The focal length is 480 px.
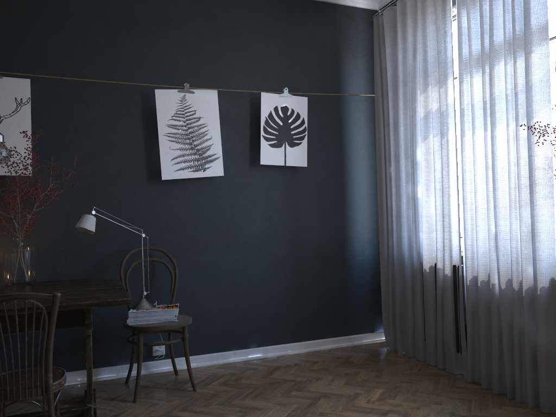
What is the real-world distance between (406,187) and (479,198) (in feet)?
2.54

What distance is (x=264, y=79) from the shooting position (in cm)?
390

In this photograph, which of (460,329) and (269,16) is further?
(269,16)

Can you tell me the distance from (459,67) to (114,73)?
7.81 ft

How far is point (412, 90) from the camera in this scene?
361cm

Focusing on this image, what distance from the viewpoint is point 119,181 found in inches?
137

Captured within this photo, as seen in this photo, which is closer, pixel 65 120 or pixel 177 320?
pixel 177 320

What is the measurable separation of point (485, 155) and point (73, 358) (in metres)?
3.03

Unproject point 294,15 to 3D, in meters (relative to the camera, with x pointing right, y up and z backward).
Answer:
(0.13, 1.67, -4.01)

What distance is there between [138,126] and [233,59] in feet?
3.06

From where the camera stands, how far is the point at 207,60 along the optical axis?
373 centimetres

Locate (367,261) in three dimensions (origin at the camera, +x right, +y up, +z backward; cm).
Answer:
(79, -40, -422)

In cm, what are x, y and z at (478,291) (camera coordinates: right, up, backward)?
(125, -47, -300)

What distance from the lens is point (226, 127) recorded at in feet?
12.4

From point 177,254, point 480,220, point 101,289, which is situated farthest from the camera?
point 177,254

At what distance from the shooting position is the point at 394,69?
3.84 m

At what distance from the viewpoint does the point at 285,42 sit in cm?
398

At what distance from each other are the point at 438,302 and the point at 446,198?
2.41 feet

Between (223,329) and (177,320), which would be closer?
(177,320)

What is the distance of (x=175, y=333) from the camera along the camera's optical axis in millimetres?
3594

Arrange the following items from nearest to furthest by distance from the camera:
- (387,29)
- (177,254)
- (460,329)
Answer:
(460,329) < (177,254) < (387,29)

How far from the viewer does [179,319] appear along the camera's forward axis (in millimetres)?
3154

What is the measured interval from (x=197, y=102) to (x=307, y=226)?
132cm
